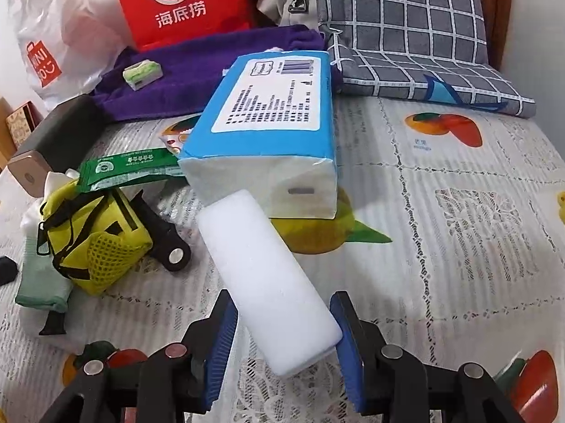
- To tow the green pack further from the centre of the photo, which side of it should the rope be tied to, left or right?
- left
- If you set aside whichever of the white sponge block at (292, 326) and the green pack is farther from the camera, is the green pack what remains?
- no
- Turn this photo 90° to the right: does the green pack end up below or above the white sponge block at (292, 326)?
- above
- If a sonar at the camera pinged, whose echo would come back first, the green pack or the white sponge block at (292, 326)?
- the white sponge block
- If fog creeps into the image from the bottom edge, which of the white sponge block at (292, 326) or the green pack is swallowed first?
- the white sponge block
